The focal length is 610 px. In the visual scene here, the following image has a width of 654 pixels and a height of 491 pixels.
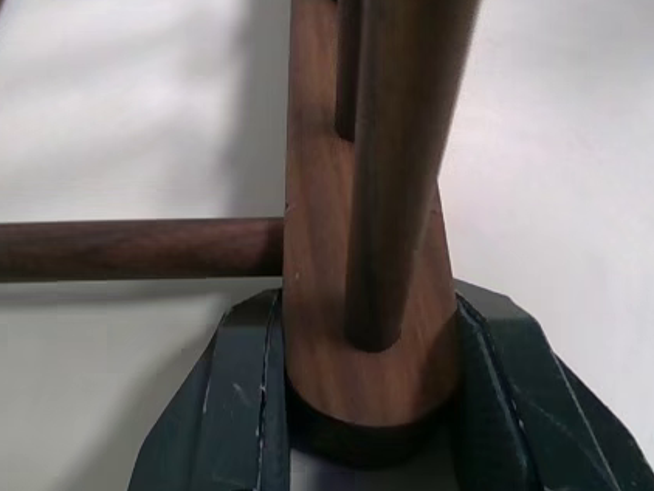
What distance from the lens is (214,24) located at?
0.507 feet

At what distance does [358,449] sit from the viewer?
81mm

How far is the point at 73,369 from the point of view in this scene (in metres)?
0.100

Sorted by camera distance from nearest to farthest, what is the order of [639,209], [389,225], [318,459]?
[389,225] < [318,459] < [639,209]

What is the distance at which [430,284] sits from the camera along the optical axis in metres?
0.087

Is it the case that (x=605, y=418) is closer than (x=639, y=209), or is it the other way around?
(x=605, y=418)

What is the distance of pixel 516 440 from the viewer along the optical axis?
0.064 meters

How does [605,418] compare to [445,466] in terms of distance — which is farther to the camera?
[445,466]

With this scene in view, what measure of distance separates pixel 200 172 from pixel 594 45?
0.101m

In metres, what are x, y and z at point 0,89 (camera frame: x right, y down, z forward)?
(-0.079, -0.038, 0.143)

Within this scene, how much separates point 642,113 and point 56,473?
5.37 inches

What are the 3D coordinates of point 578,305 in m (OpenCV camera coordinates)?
(0.044, 0.011, 0.109)

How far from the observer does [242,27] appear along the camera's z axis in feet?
0.503

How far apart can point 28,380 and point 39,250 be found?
2.2 centimetres

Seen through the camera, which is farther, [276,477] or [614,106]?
[614,106]

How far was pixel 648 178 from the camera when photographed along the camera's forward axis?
12.6 cm

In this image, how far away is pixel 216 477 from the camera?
60 millimetres

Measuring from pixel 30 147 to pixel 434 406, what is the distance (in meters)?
0.105

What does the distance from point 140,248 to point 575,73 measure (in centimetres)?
10.8

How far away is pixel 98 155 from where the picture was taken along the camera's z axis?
0.129 m

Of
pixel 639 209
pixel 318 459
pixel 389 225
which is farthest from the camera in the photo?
pixel 639 209

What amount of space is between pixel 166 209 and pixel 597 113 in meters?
0.096

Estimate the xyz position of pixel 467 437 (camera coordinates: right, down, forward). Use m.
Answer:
(0.018, 0.025, 0.078)
